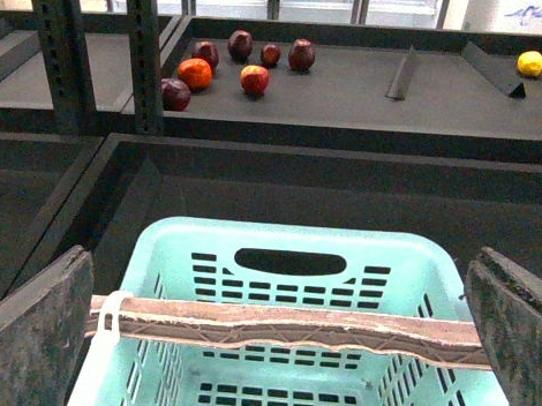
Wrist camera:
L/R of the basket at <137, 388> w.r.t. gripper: left
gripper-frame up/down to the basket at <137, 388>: 268 mm down
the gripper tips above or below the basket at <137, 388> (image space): above
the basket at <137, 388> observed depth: 361 mm
